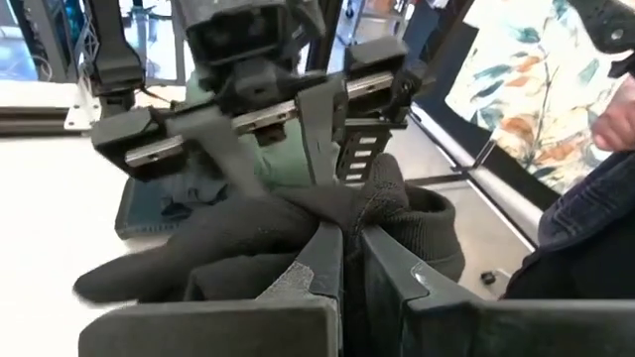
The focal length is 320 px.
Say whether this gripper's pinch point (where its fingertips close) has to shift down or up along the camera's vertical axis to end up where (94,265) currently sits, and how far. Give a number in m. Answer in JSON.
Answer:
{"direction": "down", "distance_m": 0.088}

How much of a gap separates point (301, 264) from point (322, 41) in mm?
585

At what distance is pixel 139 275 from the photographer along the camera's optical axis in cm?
12.8

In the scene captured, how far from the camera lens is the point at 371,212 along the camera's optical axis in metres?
0.101

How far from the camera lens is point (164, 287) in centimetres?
12.7

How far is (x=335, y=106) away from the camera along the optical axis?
19.7cm

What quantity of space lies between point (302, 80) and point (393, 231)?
0.126 m

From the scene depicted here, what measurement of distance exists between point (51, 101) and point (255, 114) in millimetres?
637

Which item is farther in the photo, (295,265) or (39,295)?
(39,295)

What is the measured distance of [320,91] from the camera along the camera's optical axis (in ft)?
0.625

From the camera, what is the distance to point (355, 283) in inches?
3.69

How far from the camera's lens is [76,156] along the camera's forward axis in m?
0.535

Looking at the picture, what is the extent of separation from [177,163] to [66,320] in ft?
0.980

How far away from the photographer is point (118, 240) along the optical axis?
1.446 feet

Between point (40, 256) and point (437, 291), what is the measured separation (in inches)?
20.09

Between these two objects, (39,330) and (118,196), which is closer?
(39,330)

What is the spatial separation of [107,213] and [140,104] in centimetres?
23.7

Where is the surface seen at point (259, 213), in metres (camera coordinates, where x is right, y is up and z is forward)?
(-0.022, -0.012, 0.118)

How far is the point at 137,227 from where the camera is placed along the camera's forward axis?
42.5 centimetres

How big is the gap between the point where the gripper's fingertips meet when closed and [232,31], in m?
0.125

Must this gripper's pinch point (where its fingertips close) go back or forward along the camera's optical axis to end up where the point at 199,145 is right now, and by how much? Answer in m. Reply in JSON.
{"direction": "forward", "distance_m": 0.079}

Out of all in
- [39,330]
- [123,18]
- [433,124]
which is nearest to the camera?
[39,330]

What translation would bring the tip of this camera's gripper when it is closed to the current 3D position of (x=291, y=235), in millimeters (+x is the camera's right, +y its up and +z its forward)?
(-20, 0, 4)

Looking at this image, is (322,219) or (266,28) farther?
(266,28)

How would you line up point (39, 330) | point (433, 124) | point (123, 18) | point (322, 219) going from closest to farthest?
point (322, 219)
point (39, 330)
point (123, 18)
point (433, 124)

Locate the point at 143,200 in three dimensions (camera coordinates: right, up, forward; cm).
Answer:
(-25.1, -2.7, 45.3)

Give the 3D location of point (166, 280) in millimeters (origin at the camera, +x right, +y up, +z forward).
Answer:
(-61, -39, 126)
